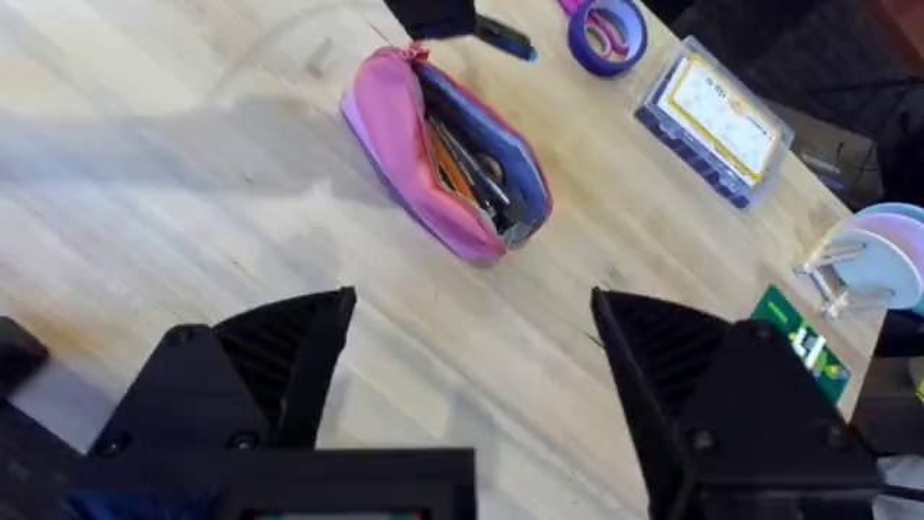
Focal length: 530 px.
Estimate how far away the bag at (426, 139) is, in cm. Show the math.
Actual size ≈ 22.5 cm
Endpoints: (356, 74), (530, 234)
Apparent size = √((530 - 356)² + (234 - 74)²) = 236 px
Distance from the camera = focal length · actual size / apparent size = 530 · 22.5 / 236 = 50.5 cm
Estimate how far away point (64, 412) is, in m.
0.40
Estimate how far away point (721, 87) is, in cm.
66.3
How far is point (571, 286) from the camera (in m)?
0.57
